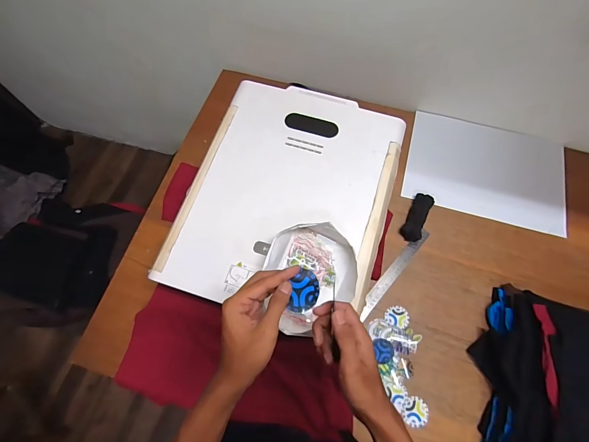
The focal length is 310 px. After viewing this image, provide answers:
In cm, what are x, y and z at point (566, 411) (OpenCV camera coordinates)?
(46.3, 32.5, 52.9)

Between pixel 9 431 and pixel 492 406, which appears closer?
pixel 492 406

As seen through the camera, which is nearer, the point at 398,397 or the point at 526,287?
the point at 398,397

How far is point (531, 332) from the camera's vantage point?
0.600 m

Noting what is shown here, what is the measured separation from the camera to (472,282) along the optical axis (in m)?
0.737

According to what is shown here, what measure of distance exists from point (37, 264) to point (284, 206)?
1.105m

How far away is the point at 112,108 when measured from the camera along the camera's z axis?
1767 millimetres

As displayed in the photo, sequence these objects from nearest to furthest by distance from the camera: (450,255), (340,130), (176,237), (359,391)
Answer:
(359,391) → (176,237) → (340,130) → (450,255)

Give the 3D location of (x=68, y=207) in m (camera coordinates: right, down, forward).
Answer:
(-0.877, -0.051, 1.206)

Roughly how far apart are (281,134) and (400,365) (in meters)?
0.572

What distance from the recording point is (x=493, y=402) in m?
0.640

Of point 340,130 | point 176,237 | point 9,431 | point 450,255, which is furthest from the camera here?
point 9,431

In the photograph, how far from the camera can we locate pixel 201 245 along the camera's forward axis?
2.012 ft

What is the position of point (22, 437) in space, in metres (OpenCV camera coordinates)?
(-1.089, 0.866, 1.245)

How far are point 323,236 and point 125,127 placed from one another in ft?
5.635

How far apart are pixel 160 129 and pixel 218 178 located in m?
1.470

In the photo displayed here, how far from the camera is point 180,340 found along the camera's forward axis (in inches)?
26.22

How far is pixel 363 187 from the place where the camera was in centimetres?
64.8

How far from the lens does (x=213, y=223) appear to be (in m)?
0.626

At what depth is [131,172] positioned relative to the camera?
180.2 cm

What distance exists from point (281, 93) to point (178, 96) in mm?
1374

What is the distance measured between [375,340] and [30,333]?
1.594 meters

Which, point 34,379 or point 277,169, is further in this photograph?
point 34,379
